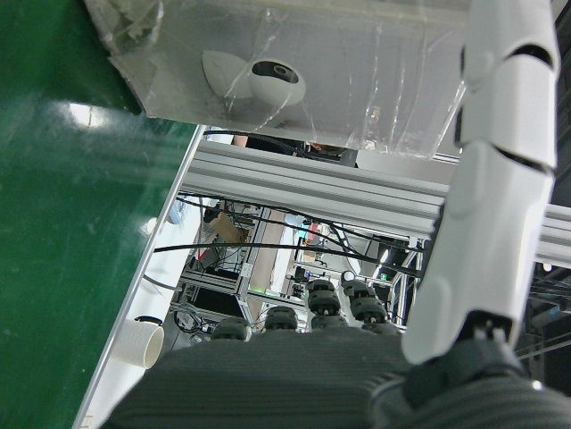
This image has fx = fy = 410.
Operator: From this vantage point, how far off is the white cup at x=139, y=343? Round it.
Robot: 80 centimeters
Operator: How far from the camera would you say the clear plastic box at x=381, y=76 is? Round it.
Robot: 16 centimeters
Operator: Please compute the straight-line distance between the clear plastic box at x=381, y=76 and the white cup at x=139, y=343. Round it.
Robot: 78 centimeters
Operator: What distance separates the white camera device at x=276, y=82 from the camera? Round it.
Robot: 18 centimeters
